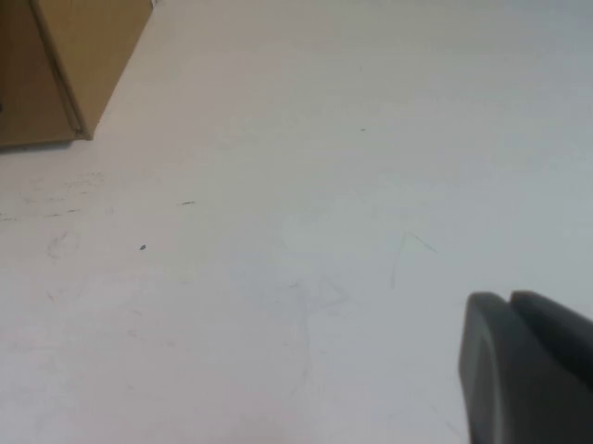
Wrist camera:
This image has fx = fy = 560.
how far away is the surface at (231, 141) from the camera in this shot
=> 44.0 cm.
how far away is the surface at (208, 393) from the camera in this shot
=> 26.9 cm.
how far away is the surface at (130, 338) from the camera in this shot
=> 29.8 cm.
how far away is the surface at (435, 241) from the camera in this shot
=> 33.6 cm.
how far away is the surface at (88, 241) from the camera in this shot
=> 36.2 cm.
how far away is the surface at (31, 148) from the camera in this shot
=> 45.9 cm.
